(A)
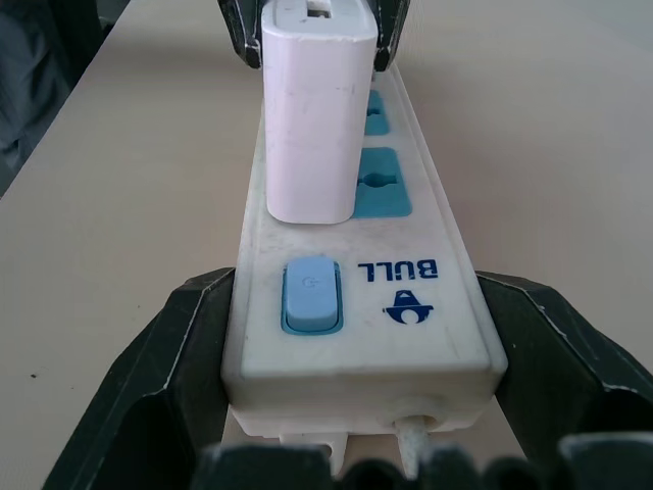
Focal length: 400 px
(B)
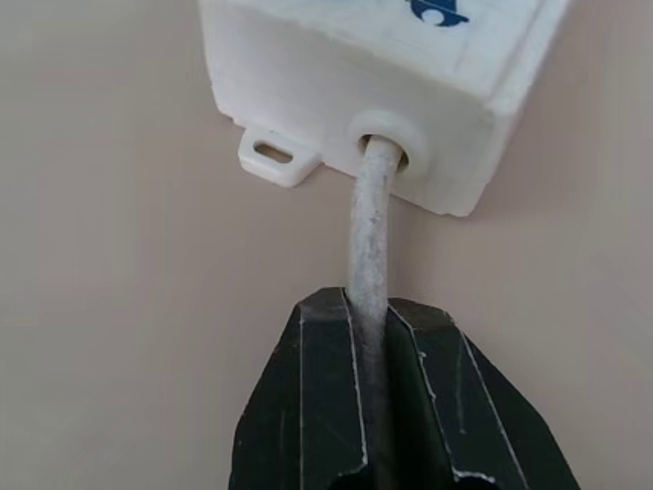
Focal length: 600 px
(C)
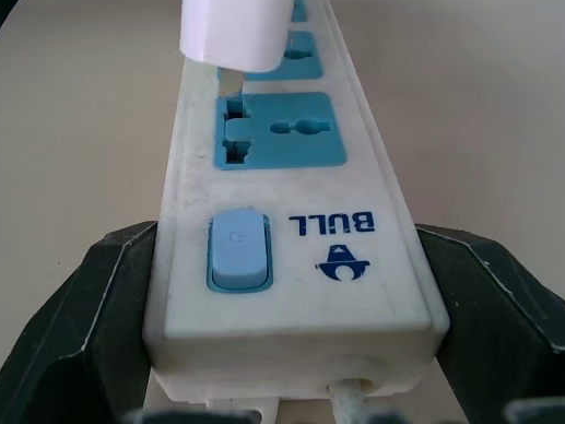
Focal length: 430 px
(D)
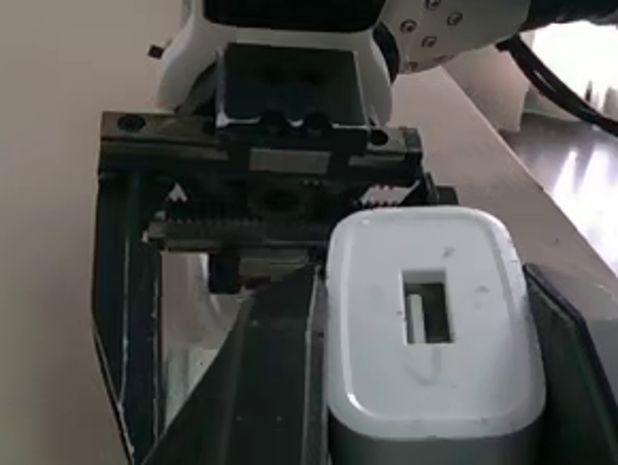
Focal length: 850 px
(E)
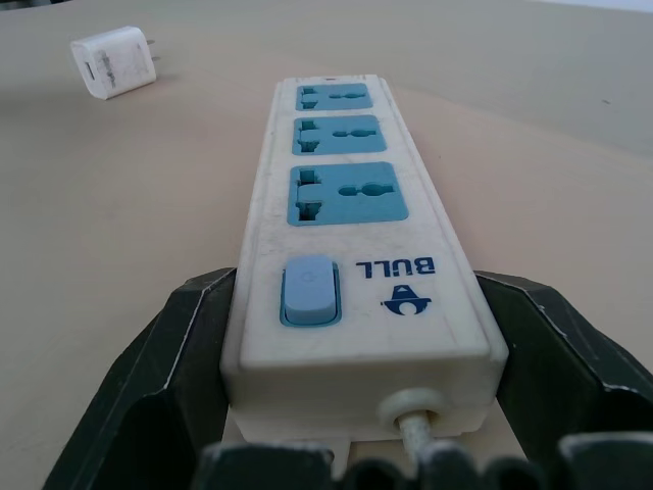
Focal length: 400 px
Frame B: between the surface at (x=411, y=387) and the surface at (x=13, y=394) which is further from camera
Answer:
For the surface at (x=411, y=387) versus the surface at (x=13, y=394), the deeper object is the surface at (x=13, y=394).
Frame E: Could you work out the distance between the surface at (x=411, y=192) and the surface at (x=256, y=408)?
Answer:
A straight line from the surface at (x=411, y=192) to the surface at (x=256, y=408) would be 7 cm long.
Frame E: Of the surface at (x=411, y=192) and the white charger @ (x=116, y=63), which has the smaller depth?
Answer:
Of the surface at (x=411, y=192) and the white charger @ (x=116, y=63), the lower depth value goes to the surface at (x=411, y=192).
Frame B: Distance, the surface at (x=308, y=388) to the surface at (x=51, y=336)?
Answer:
In the real scene, the surface at (x=308, y=388) and the surface at (x=51, y=336) are separated by 7 cm, point to point.
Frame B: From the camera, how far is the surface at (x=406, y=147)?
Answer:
Seen from the camera, the surface at (x=406, y=147) lies at a depth of 12 cm.
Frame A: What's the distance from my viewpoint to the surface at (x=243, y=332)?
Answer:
From the lens, the surface at (x=243, y=332) is about 8 cm away.
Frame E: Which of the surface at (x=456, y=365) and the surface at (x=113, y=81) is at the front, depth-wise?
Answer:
Between the surface at (x=113, y=81) and the surface at (x=456, y=365), the nearer to the camera turns out to be the surface at (x=456, y=365).
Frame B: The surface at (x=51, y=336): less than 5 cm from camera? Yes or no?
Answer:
no
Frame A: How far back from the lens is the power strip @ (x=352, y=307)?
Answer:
The image puts the power strip @ (x=352, y=307) at a depth of 8 cm.
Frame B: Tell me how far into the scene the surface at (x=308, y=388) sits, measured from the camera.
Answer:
The distance from the camera to the surface at (x=308, y=388) is 7 cm.
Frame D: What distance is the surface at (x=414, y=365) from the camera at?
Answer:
The surface at (x=414, y=365) appears at a camera distance of 9 cm.
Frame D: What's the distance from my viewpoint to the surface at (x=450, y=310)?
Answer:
Along the camera's viewing axis, the surface at (x=450, y=310) is 9 cm out.
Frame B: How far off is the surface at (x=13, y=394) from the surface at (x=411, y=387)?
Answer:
The 3D distance between the surface at (x=411, y=387) and the surface at (x=13, y=394) comes to 8 cm.
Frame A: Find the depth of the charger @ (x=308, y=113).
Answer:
The z-distance from the camera to the charger @ (x=308, y=113) is 8 cm.
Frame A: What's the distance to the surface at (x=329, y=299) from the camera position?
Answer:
The image puts the surface at (x=329, y=299) at a depth of 8 cm.
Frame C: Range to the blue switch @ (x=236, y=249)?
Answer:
From the lens, the blue switch @ (x=236, y=249) is about 8 cm away.
